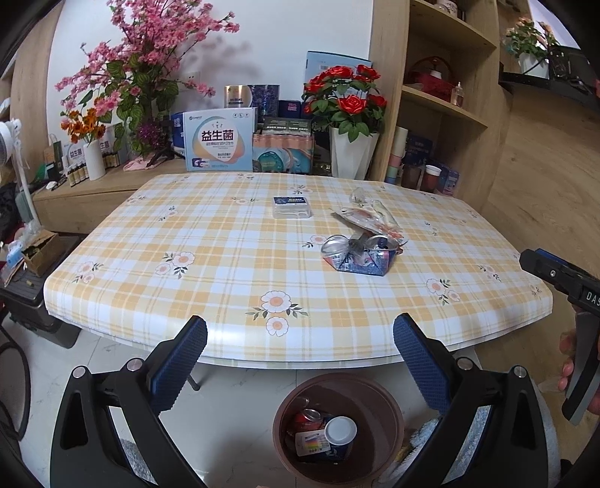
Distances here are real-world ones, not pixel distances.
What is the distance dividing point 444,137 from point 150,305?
1.252 metres

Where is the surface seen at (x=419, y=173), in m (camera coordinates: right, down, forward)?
(0.473, -0.297, 0.778)

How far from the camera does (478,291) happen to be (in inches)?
13.31

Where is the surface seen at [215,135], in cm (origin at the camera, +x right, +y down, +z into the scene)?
(-29.4, -40.3, 71.2)

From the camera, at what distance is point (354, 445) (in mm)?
452

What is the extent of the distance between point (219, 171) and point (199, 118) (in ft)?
0.728

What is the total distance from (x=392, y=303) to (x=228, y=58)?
1130 mm

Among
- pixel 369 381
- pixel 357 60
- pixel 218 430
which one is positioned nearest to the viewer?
pixel 369 381

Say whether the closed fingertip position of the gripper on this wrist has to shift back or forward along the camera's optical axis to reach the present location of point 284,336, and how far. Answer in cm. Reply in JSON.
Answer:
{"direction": "forward", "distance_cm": 12.9}

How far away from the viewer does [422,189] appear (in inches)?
31.76

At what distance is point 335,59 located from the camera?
0.692 metres

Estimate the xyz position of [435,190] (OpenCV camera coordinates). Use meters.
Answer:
(0.599, -0.256, 0.860)

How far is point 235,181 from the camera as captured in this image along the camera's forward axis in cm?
63.0

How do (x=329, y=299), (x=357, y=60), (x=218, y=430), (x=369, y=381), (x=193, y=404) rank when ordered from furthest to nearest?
(x=357, y=60) → (x=193, y=404) → (x=218, y=430) → (x=369, y=381) → (x=329, y=299)

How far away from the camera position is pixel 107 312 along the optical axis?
0.791ft

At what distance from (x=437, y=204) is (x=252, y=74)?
0.929m

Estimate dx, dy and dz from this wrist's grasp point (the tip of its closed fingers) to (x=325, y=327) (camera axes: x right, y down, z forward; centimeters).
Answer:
(3.3, 6.1, 14.0)

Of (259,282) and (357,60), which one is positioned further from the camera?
(357,60)

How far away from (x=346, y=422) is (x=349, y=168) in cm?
77.8

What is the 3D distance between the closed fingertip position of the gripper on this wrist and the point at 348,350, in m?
0.165

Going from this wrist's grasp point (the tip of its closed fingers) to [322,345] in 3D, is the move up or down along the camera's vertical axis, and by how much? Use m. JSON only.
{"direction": "down", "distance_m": 0.079}

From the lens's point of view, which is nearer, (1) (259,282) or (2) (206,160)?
(1) (259,282)

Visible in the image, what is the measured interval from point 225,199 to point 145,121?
0.740 m

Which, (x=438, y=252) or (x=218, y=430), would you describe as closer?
(x=438, y=252)

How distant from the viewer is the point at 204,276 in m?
0.320

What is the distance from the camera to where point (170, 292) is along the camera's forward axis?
28.6 cm

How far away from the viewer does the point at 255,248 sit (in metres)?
0.386
